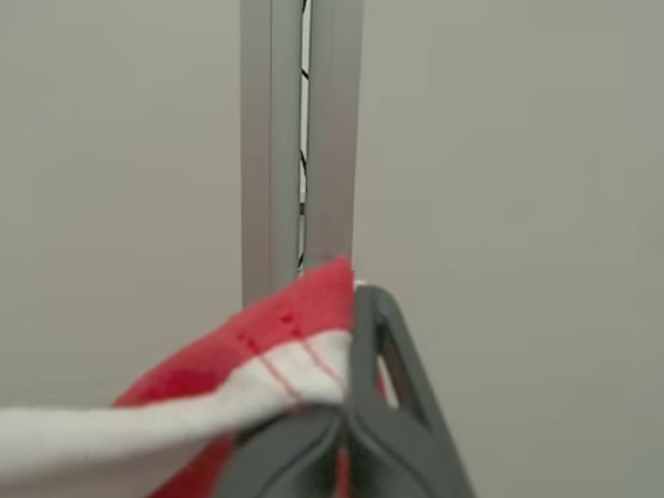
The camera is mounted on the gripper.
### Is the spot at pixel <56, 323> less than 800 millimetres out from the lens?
Yes

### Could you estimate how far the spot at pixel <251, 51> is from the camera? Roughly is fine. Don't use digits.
Four hundred fifty millimetres

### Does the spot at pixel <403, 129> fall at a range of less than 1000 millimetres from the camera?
Yes

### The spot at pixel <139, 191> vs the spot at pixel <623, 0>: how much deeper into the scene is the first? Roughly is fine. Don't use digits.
Seventy millimetres

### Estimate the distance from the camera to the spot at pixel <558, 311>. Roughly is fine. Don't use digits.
Four hundred sixty-five millimetres

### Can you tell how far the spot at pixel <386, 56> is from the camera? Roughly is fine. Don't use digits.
Four hundred forty-six millimetres

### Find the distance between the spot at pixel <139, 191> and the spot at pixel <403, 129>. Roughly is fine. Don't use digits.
One hundred seventy-two millimetres

